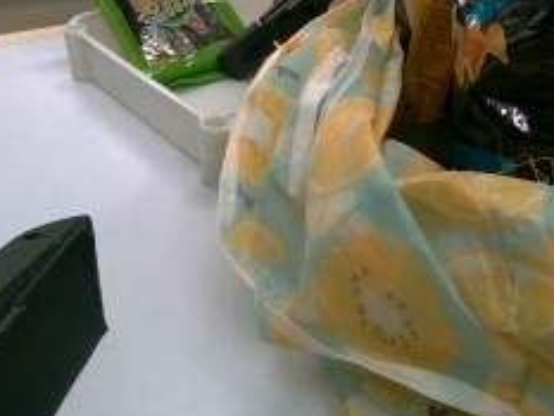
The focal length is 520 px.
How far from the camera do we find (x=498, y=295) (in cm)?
13.3

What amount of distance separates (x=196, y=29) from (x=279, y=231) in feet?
0.844

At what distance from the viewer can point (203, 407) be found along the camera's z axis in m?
0.189

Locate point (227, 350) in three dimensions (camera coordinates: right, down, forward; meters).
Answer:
(-0.020, 0.058, 0.209)

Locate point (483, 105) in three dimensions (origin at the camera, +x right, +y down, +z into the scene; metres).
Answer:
(0.067, -0.033, 0.165)

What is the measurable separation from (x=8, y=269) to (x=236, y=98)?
31.4cm

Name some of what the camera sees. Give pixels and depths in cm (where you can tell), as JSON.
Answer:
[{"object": "tray", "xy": [139, 96], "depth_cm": 32.7}, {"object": "yellow bottle", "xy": [431, 24]}, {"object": "fruit-print cloth bag", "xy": [398, 274], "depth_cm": 14.8}]

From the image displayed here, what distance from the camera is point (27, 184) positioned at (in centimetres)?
28.0

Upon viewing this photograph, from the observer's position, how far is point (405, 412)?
0.581ft

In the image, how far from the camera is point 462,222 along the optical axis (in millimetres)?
138

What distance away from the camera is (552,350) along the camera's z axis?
0.422ft

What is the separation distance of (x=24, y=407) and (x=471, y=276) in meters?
0.109

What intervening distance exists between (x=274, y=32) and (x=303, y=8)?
0.085 ft

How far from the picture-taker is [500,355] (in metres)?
0.139

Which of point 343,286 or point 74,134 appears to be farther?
point 74,134

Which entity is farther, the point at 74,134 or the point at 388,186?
the point at 74,134

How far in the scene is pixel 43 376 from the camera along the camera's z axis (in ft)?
0.245

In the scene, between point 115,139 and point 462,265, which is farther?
point 115,139
